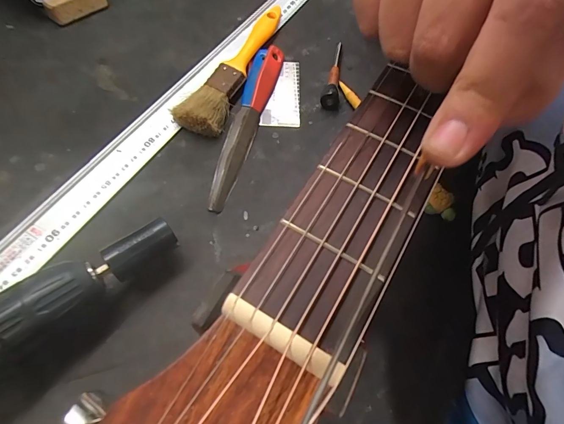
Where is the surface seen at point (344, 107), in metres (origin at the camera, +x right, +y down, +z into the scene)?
(0.058, -0.098, 0.305)

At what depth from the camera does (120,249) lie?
0.193 meters

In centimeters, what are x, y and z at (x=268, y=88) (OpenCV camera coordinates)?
(-1.3, -11.7, 30.7)

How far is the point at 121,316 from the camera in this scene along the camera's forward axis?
0.206 meters

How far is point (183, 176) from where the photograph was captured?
261mm

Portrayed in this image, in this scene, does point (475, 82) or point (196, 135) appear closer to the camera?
point (475, 82)

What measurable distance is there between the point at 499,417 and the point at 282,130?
25.1cm

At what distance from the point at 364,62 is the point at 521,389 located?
30.4 cm

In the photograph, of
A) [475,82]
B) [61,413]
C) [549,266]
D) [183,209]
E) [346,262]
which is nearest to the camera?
[475,82]

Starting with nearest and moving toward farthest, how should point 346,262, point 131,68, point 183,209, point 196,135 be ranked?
point 346,262
point 183,209
point 196,135
point 131,68

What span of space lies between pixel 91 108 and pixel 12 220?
0.120 metres

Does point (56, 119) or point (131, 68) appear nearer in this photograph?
point (56, 119)

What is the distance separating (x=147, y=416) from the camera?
0.101 metres

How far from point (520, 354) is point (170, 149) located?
0.266 m

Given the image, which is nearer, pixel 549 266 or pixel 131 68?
pixel 549 266

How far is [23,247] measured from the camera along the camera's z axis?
220mm

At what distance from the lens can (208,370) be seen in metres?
0.104

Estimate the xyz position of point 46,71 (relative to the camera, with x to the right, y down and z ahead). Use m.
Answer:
(-0.222, -0.133, 0.306)

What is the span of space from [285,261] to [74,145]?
0.813 ft

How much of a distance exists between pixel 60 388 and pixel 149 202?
0.127 meters

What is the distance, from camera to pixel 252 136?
0.280 m

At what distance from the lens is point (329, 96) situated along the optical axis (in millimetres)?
291

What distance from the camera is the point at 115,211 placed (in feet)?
0.783
